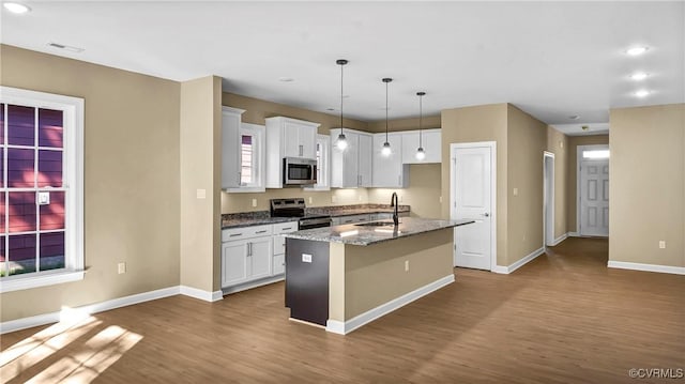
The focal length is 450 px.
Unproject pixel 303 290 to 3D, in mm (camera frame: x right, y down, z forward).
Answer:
(-379, 956, 4391)

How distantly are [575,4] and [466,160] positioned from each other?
4.16m

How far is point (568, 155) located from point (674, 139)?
4517mm

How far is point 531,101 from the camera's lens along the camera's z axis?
6.59 meters

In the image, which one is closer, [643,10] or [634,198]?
[643,10]

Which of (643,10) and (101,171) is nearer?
(643,10)

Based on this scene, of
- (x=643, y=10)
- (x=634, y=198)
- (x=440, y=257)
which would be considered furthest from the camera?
(x=634, y=198)

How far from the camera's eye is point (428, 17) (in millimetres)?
3346

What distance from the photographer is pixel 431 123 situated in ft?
27.3

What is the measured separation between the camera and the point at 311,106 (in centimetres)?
714

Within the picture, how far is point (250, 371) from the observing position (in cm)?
323

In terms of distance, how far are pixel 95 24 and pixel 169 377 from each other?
2717mm

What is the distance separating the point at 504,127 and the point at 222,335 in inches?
196

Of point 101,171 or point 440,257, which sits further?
point 440,257

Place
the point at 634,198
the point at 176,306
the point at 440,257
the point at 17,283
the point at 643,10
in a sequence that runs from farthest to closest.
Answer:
the point at 634,198 > the point at 440,257 > the point at 176,306 > the point at 17,283 > the point at 643,10

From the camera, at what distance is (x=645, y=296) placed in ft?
17.7

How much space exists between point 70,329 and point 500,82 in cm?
527

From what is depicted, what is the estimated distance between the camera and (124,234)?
4941 millimetres

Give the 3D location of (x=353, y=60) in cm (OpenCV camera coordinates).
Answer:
(11, -131, 451)

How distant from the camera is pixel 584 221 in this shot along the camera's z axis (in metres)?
11.2

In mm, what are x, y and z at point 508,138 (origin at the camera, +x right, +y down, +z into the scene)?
(2510, -807, 6824)

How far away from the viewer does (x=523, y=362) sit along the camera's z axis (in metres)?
3.40

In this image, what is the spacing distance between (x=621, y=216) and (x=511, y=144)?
7.15 ft
